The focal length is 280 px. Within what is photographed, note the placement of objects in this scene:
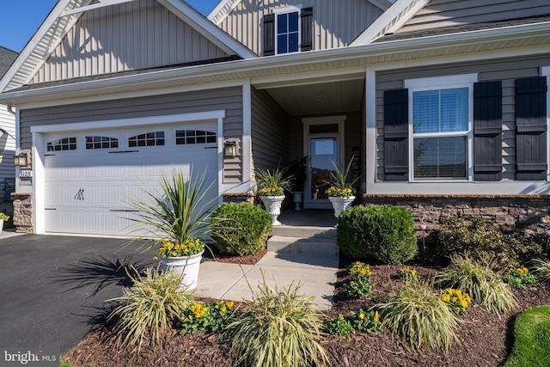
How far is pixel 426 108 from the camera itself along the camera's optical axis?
14.6 feet

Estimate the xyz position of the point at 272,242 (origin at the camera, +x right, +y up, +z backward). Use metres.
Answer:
(-0.04, -1.00, -4.72)

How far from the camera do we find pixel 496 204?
13.7ft

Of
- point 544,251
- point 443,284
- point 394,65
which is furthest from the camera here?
point 394,65

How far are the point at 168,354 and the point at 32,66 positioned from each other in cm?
779

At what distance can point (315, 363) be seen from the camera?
1.86 meters

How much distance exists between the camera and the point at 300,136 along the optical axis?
792 cm

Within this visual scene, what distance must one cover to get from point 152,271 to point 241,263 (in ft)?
3.93

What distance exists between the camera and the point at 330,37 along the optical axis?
21.4 ft

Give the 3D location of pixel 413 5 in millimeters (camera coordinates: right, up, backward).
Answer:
(2195, 2813, -4445)

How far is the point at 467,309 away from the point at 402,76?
137 inches

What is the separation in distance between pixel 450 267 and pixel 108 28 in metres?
7.82

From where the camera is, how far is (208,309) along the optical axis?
7.89 feet

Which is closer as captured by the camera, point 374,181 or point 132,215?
point 374,181

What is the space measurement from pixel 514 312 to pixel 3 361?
4320 millimetres

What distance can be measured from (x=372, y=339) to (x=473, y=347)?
75cm

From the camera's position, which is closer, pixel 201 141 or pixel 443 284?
pixel 443 284

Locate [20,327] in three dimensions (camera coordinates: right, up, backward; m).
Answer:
(-2.27, -1.28, -2.50)

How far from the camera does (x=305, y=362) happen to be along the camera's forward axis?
1.89 meters

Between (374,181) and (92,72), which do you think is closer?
(374,181)

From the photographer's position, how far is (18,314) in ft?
8.96

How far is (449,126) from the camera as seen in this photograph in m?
4.35

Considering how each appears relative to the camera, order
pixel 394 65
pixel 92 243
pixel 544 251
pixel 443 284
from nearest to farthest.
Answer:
pixel 443 284 < pixel 544 251 < pixel 394 65 < pixel 92 243
